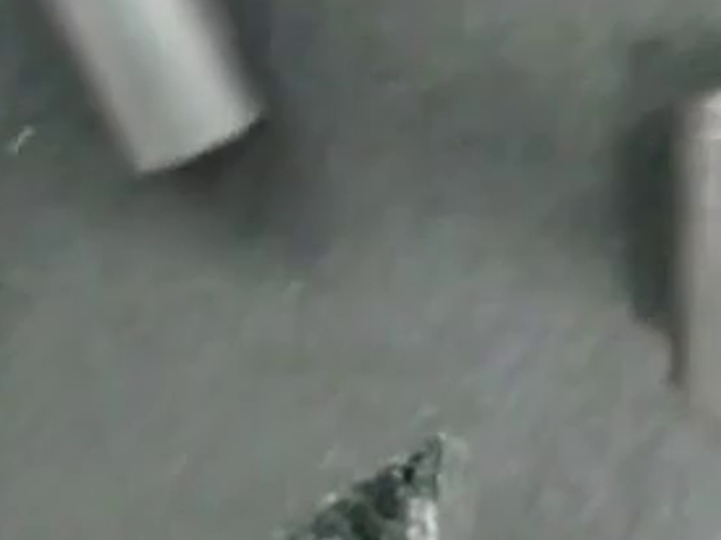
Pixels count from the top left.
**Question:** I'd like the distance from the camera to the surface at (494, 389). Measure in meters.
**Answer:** The surface at (494, 389) sits about 0.16 meters away.

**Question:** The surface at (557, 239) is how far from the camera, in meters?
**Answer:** Somewhere near 0.15 meters.

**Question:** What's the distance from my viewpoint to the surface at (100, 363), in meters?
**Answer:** Looks like 0.16 meters.

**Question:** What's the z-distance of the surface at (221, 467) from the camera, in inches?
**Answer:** It's about 7 inches away.

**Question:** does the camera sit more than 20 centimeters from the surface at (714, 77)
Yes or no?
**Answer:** no

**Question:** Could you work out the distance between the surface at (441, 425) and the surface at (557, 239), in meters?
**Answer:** Around 0.03 meters, point to point.

